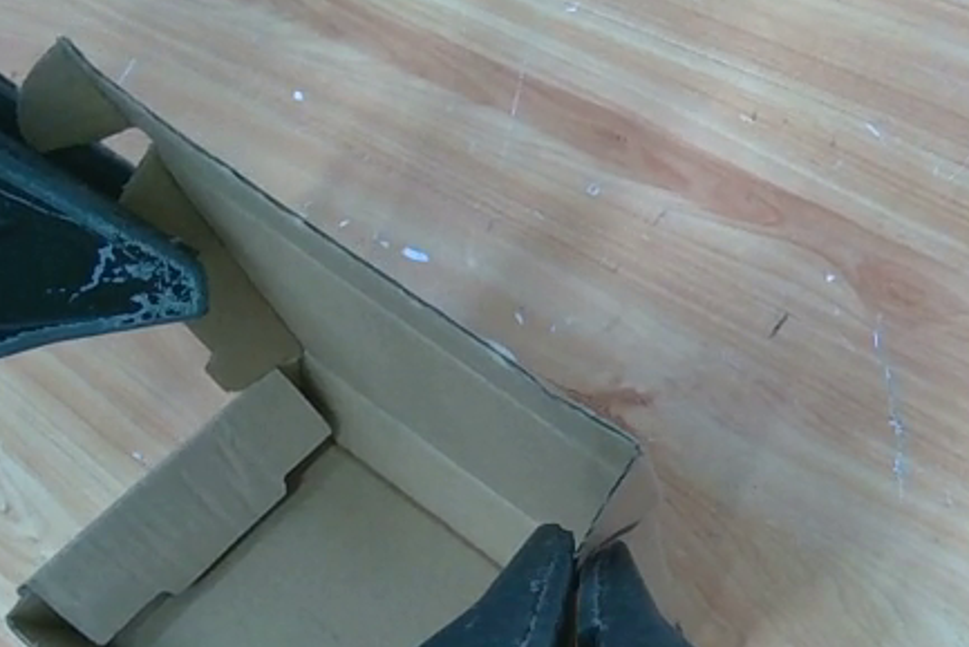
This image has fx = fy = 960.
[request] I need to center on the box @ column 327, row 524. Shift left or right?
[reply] Left.
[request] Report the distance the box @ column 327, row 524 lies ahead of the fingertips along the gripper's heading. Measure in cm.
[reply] 6.3cm.
